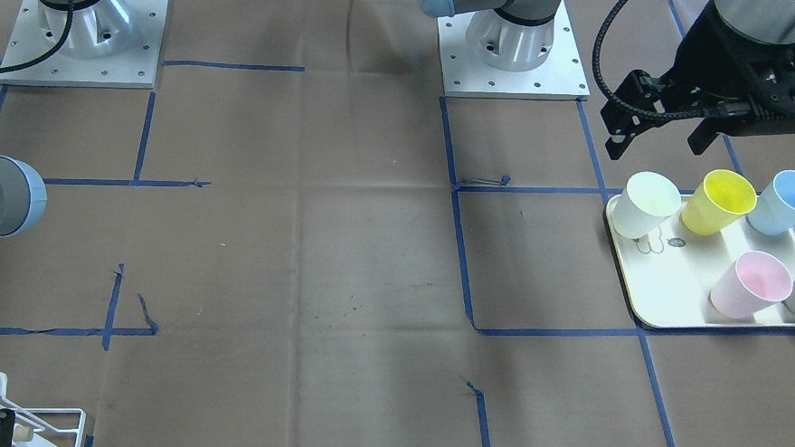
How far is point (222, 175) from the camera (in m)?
0.976
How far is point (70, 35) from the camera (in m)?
1.043
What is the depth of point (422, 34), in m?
1.139
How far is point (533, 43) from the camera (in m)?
1.067
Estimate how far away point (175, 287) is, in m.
0.881
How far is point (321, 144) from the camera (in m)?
1.013
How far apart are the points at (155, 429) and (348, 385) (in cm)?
24.7
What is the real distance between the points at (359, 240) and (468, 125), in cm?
28.7
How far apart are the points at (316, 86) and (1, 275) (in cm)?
56.7
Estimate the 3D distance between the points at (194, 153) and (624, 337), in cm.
69.3
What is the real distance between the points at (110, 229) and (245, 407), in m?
0.334
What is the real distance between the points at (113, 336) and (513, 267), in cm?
56.6
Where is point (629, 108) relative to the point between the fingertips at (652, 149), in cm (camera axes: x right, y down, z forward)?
-6.2, -2.5, -8.4
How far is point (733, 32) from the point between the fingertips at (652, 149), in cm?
17.3
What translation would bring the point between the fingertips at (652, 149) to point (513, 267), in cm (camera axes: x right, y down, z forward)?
-7.0, 13.3, 27.5
